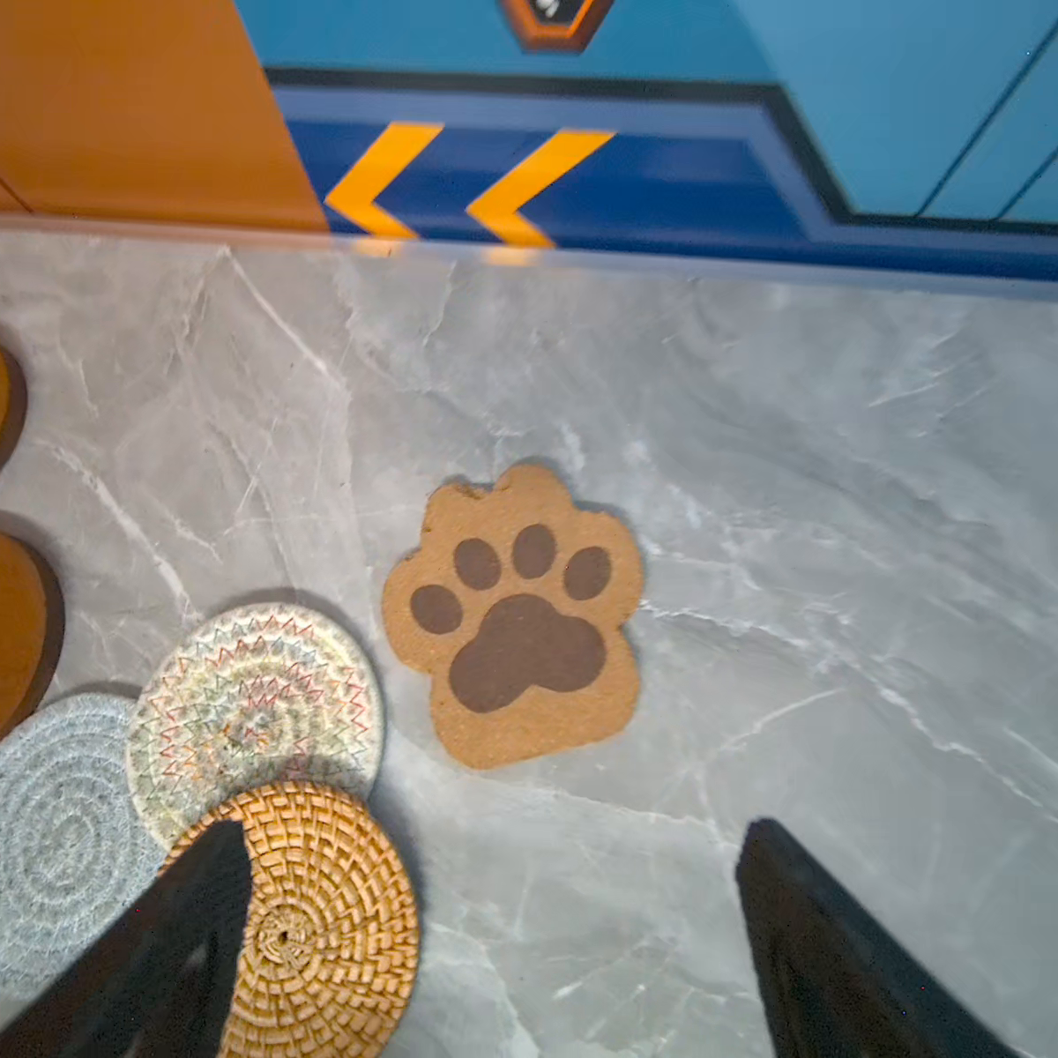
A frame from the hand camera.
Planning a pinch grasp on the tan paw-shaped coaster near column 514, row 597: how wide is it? The tan paw-shaped coaster near column 514, row 597 is roughly 0.114 meters across.
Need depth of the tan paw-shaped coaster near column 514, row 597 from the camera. Relative to the camera, the tan paw-shaped coaster near column 514, row 597 sits at a depth of 0.267 meters.
